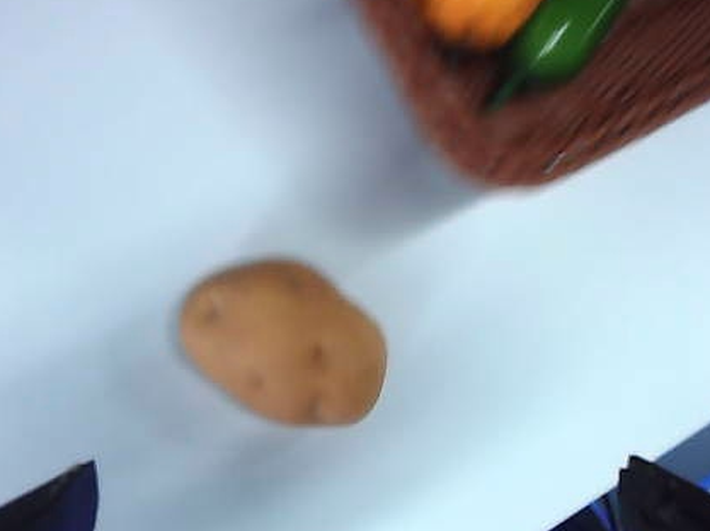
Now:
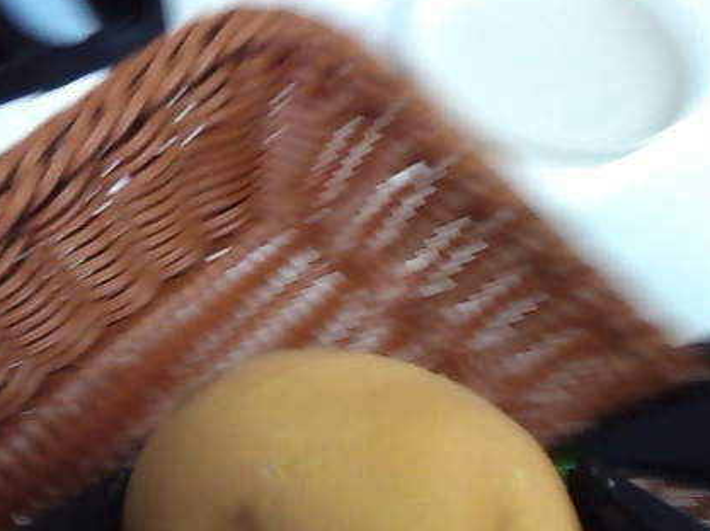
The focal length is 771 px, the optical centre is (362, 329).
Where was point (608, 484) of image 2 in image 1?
on the gripper
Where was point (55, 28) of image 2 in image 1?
out of view
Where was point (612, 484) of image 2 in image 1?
on the gripper
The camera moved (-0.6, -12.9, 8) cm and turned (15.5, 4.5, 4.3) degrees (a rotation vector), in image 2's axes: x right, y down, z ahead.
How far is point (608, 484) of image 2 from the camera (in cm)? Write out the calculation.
In image 1: it moves with the camera, so can't triangulate
Depth ≈ 11.8 cm
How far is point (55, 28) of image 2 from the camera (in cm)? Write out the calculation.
In image 1: out of view, so can't triangulate
Depth ≈ 43.1 cm
